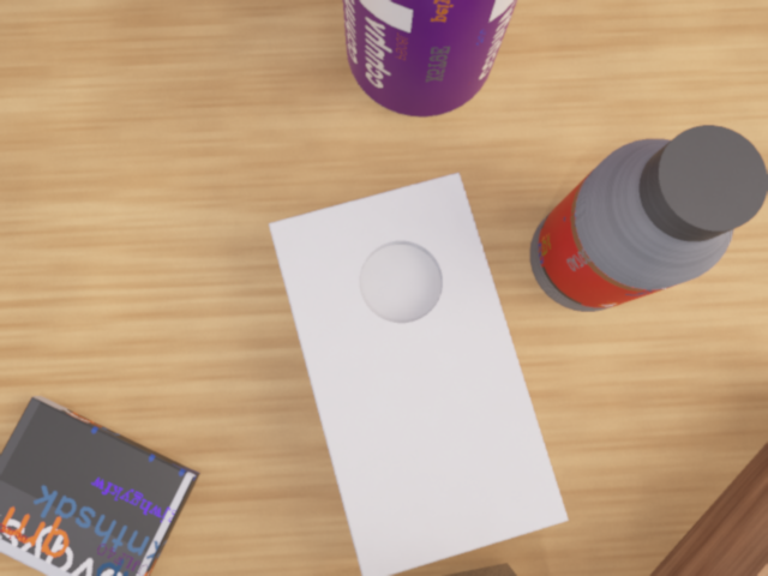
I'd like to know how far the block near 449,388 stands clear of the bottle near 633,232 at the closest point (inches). approx. 1.0 in
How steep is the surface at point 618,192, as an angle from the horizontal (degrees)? approx. 62°
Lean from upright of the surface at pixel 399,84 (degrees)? approx. 0°
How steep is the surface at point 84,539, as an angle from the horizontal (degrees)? approx. 0°
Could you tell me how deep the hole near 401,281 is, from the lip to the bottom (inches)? approx. 0.3 in
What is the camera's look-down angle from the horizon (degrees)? approx. 81°
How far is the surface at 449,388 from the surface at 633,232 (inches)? approx. 3.3 in
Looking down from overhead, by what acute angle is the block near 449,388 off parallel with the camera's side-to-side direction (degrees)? approx. 74°
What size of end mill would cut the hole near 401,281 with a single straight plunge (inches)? approx. 1.2 in
